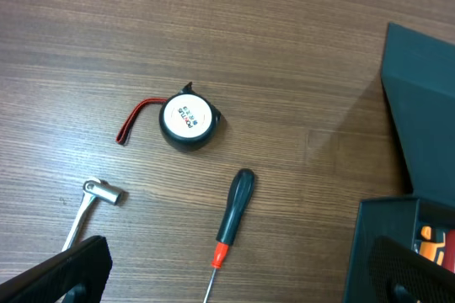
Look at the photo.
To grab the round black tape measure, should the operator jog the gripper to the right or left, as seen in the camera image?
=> Left.
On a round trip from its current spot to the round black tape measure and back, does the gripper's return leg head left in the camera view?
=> No.
